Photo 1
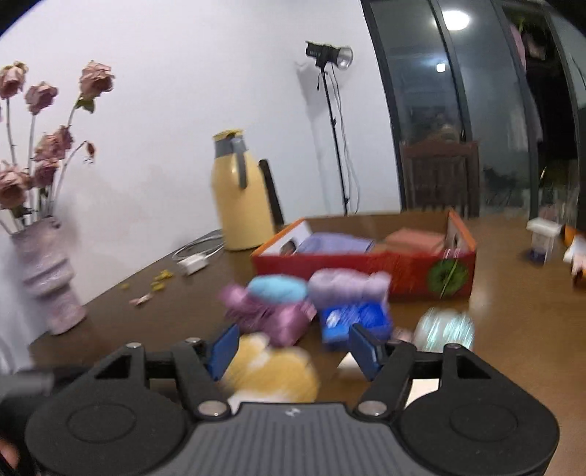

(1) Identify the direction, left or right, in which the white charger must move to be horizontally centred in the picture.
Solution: right
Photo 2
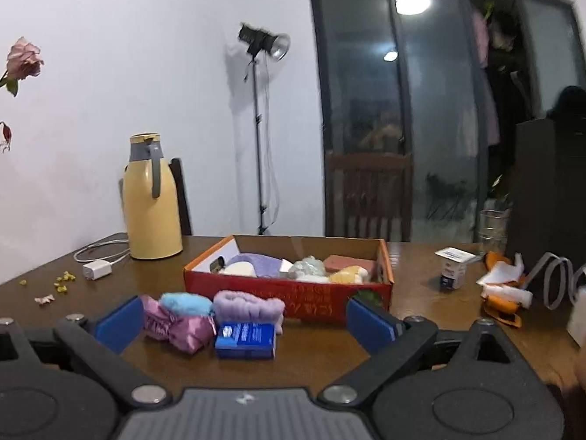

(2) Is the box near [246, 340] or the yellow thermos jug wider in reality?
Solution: yellow thermos jug
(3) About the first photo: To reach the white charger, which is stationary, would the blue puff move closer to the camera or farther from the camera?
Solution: farther
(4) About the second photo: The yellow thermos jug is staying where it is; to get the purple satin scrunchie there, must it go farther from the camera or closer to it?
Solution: farther
